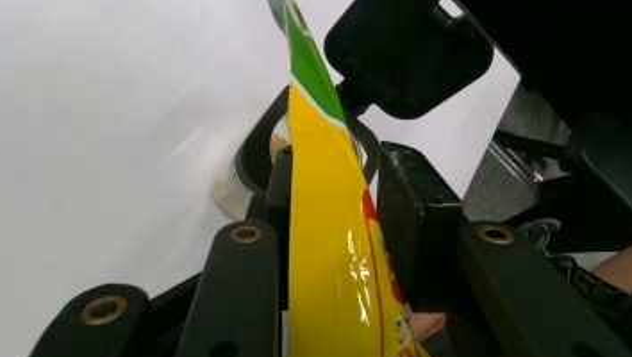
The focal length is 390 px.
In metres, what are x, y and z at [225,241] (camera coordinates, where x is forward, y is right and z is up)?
(0.074, -0.017, -0.012)

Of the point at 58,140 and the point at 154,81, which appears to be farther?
the point at 154,81

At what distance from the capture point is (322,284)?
0.08 meters

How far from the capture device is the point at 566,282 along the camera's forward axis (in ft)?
0.20

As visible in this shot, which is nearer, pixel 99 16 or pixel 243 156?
pixel 243 156

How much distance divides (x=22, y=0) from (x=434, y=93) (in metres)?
0.27

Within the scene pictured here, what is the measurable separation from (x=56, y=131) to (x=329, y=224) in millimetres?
225

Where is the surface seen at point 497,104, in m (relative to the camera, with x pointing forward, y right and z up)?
(0.427, 0.199, 0.082)

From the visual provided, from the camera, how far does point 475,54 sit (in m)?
0.19

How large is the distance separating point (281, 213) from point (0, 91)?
23.6 centimetres

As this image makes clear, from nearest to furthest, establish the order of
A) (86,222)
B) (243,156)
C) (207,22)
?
(243,156) < (86,222) < (207,22)

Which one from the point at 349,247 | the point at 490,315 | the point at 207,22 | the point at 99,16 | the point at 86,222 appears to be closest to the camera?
the point at 490,315

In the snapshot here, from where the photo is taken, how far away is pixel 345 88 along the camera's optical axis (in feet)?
0.77

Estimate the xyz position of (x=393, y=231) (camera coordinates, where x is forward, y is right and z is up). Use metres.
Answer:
(0.093, 0.018, -0.012)

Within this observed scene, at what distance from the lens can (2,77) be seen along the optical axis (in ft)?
0.75

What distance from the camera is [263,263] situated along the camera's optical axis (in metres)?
0.07

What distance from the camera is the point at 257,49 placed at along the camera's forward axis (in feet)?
1.03

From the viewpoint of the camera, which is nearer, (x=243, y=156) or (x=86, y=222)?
(x=243, y=156)

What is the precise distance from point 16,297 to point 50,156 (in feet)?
0.27

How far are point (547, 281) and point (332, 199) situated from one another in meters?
0.05

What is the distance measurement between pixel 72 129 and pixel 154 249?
0.302 feet

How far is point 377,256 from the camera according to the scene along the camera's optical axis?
8.6cm

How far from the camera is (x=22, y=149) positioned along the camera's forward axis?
22.5 centimetres
